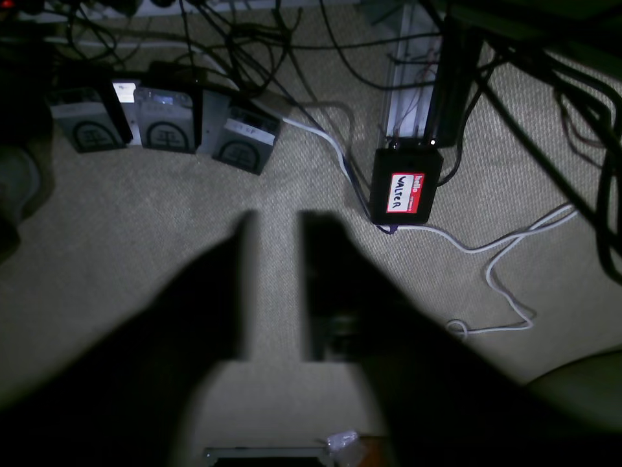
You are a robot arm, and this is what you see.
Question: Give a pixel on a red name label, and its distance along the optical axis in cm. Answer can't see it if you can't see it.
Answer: (407, 192), 57.1 cm

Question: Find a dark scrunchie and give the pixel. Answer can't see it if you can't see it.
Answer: can't see it

